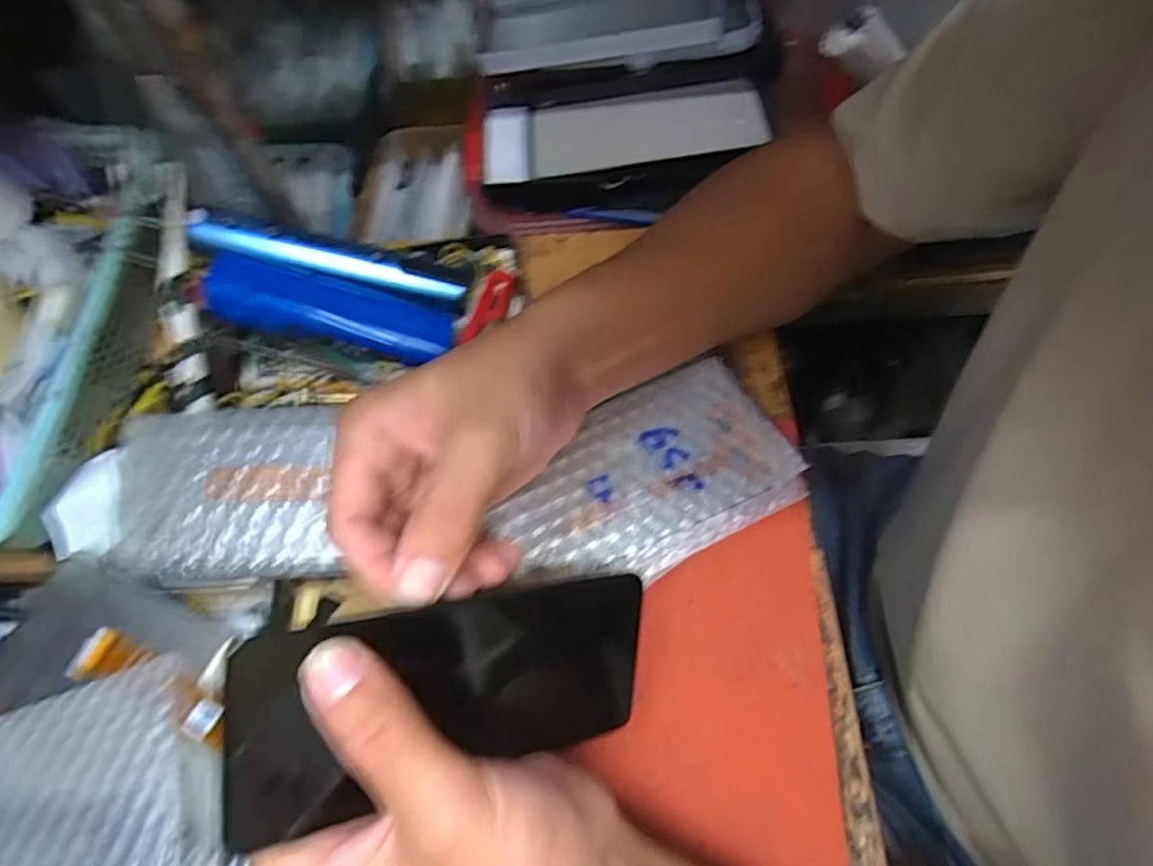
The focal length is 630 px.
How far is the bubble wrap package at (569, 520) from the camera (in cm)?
32.6
